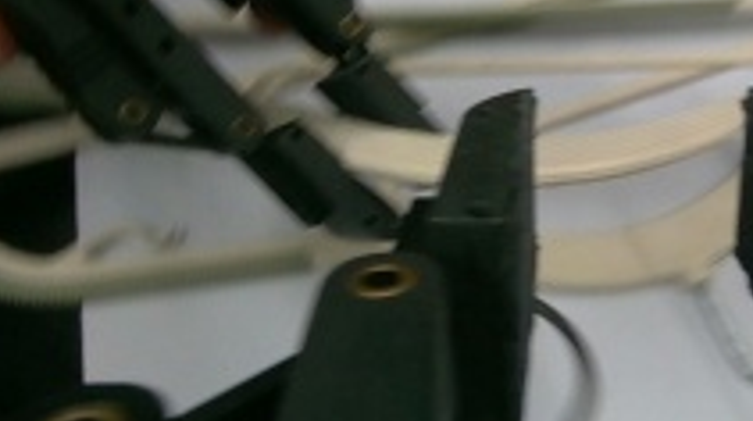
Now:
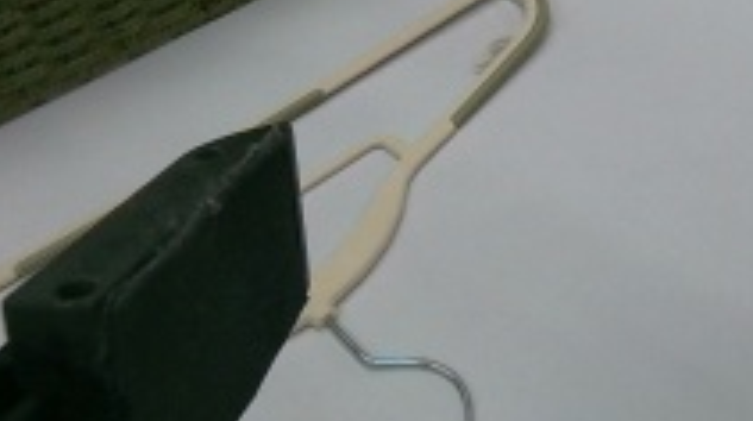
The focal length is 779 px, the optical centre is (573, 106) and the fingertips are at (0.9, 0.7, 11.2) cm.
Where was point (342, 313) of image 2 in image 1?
[717, 286]
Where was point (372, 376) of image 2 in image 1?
[744, 387]
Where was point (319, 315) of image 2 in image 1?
[695, 271]
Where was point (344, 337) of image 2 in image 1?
[714, 322]
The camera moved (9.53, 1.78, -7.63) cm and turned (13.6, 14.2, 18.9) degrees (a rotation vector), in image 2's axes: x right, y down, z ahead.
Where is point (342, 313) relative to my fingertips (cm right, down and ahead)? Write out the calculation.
Match in image 1: (717, 286)
Lens distortion: small
Without the rotation = (717, 286) rotated by (-13.6, -14.2, -18.9) degrees = (613, 457)
Disparity in x = 613 - 342 = 271 px
Pixels from centre = 613 - 573 = 40 px
Depth = (focal length · move right - pixels from centre · move ahead) / disparity = (779 · 9.53 - 40 · (-7.63)) / 271 = (7423.87 - (-305.2)) / 271 = 7729.07 / 271 = 28.5 cm
Right of the camera = (x - centre x) · depth / focal length = (342 - 573) · 28.5 / 779 = -8.5 cm
Down from the camera = (y - centre y) · depth / focal length = (313 - 106) · 28.5 / 779 = 7.6 cm
From the fingertips = (right, down, depth) - fingertips = (-8.5, 7.6, 28.5) - (0.9, 0.7, 11.2) = (-9.4, 6.9, 17.3) cm
Would the fingertips close on that exact spot? no
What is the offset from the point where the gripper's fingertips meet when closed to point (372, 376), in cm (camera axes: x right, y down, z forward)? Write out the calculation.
Match in image 1: (744, 387)
Lens distortion: small
Without the rotation = (744, 387) rotated by (-13.6, -14.2, -18.9) degrees = (678, 553)
Disparity in x = 678 - 372 = 306 px
Pixels from centre = 678 - 573 = 105 px
Depth = (focal length · move right - pixels from centre · move ahead) / disparity = (779 · 9.53 - 105 · (-7.63)) / 306 = (7423.87 - (-801.15)) / 306 = 8225.02 / 306 = 26.9 cm
Right of the camera = (x - centre x) · depth / focal length = (372 - 573) · 26.9 / 779 = -6.9 cm
Down from the camera = (y - centre y) · depth / focal length = (376 - 106) · 26.9 / 779 = 9.3 cm
From the fingertips = (right, down, depth) - fingertips = (-6.9, 9.3, 26.9) - (0.9, 0.7, 11.2) = (-7.8, 8.6, 15.7) cm
Would the fingertips close on that exact spot? no
